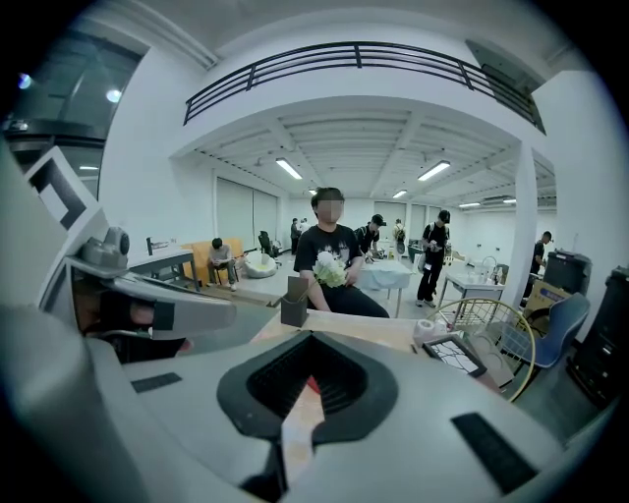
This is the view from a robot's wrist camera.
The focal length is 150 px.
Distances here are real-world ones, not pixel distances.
Input: Tell me how far it is between the spot at (209, 251) and the spot at (189, 203). Use a full sentence.
Output: The distance of the spot at (209, 251) from the spot at (189, 203) is about 1.04 metres.
Input: Tell me how far it is between the spot at (369, 172) and the spot at (272, 177). Use a full sentence.
Output: The distance of the spot at (369, 172) from the spot at (272, 177) is about 2.82 metres.
Input: Tell me how far it is between the spot at (196, 183) and the spot at (410, 144). Use a full sentence.
Output: The distance of the spot at (196, 183) from the spot at (410, 144) is about 4.14 metres.
Input: Looking at this photo, is the spot at (369, 172) or the spot at (209, 251) farther from where the picture was taken? Use a full sentence.
Output: Of the spot at (369, 172) and the spot at (209, 251), the one sitting further away is the spot at (369, 172).
Input: What's the distance from my viewpoint to the spot at (189, 203)? Use a full sentence.
Output: The z-distance from the camera to the spot at (189, 203) is 2.25 metres.
Input: Depth-wise, which is further back, the spot at (379, 150) or the spot at (272, 177)? Use a full sentence.
Output: Of the spot at (379, 150) and the spot at (272, 177), the more remote from the camera is the spot at (272, 177).
Input: Depth reading at the spot at (196, 183)? Use a full sentence.
Output: The spot at (196, 183) lies at roughly 2.30 metres from the camera.
